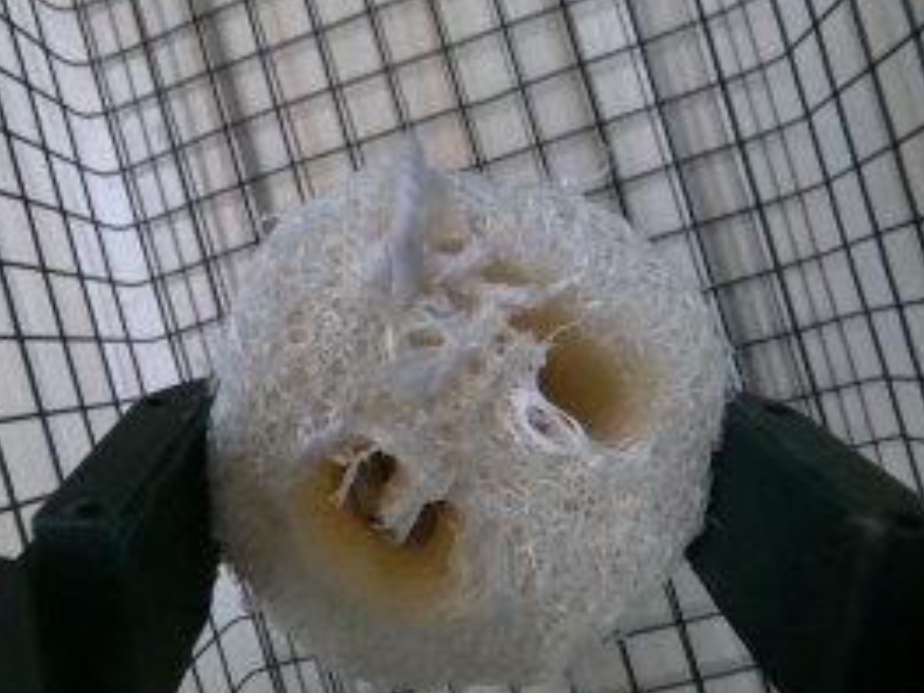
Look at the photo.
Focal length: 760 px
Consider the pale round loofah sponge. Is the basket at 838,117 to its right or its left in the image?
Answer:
right
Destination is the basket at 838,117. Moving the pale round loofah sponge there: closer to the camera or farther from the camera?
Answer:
farther
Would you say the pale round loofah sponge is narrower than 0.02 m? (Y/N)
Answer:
N
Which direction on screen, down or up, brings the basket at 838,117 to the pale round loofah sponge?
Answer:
down
